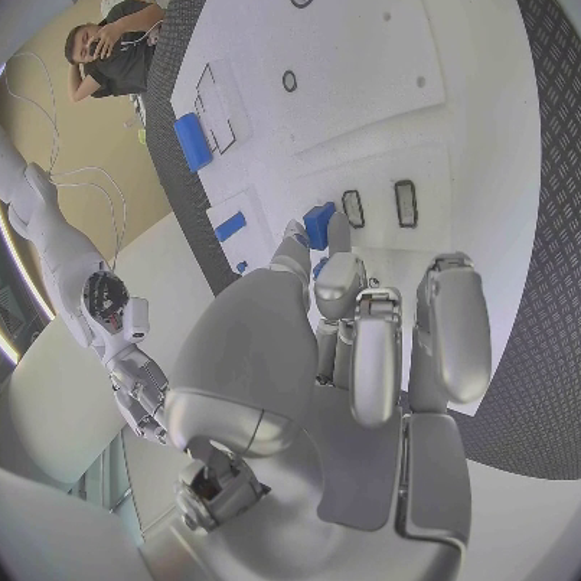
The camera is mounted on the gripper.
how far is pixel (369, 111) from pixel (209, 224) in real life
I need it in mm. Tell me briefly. It's about 362 mm.
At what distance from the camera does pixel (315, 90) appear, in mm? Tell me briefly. 96 mm from the camera.
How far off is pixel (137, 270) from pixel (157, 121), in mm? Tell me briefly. Best guess: 1160 mm.
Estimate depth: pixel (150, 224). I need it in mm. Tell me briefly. Somewhere near 1237 mm.
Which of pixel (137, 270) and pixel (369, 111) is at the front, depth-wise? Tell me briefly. Should be pixel (369, 111).
